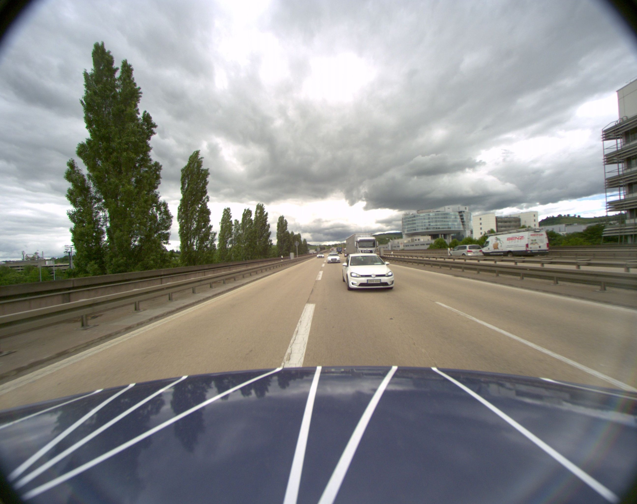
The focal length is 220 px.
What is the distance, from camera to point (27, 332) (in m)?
3.69

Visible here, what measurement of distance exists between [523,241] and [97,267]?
119 ft

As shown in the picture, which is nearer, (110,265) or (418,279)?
(418,279)

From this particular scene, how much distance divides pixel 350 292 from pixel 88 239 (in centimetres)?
2020

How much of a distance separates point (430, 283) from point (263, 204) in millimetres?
55673

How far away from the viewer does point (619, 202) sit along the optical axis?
1496 inches

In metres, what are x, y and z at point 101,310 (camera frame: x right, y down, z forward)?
(-4.81, 1.24, 4.92)

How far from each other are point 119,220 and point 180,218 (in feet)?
35.1

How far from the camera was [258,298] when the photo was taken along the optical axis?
8489 mm

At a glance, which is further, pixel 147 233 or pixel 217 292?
pixel 147 233

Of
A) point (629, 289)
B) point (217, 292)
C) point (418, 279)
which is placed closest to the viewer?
point (629, 289)

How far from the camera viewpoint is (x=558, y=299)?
6.85m

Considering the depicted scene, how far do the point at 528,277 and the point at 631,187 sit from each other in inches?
2090

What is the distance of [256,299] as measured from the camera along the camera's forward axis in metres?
8.33

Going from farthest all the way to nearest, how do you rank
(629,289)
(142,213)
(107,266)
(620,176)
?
(620,176) > (142,213) > (107,266) > (629,289)

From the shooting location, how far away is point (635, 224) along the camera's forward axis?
118ft

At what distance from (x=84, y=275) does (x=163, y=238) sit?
6.15 metres

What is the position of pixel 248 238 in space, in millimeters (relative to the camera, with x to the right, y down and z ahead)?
(-15579, -3573, 49083)

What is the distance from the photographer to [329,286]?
11008mm

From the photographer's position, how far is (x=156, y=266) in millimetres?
18064

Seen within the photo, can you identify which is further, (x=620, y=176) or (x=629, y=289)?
(x=620, y=176)

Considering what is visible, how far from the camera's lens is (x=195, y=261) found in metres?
29.7

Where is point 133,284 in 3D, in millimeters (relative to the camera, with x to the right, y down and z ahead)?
(-6015, 961, 7215)
